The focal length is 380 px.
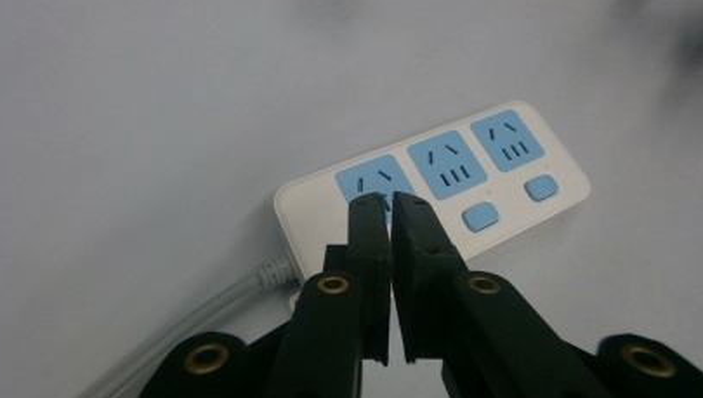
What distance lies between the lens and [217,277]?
0.632ft

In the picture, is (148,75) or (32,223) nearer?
(32,223)

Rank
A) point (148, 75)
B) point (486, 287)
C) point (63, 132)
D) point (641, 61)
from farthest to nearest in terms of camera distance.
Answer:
point (641, 61), point (148, 75), point (63, 132), point (486, 287)

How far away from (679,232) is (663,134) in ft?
0.254

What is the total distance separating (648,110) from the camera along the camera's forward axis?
0.280 meters

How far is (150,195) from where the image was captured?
0.674 feet

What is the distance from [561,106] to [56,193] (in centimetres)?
32.3

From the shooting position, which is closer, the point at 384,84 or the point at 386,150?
the point at 386,150

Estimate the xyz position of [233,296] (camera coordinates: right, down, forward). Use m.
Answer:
(-0.056, 0.046, 0.179)

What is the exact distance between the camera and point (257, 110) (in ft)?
0.775

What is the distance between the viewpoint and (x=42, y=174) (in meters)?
0.202

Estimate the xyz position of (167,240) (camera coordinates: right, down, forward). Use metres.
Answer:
(-0.096, 0.022, 0.197)

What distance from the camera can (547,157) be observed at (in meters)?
0.212

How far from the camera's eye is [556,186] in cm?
20.3

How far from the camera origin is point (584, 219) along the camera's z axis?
23.4cm

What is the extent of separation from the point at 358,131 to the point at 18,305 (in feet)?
0.645

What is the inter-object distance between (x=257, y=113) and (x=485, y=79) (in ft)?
0.532

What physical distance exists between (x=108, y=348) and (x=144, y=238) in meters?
0.054

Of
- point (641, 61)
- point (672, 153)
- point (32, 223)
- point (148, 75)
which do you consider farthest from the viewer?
point (641, 61)

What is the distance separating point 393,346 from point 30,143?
22.6 cm

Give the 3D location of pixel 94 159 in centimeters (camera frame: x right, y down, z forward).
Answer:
(-14.4, -2.2, 21.0)

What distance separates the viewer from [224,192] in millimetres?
212
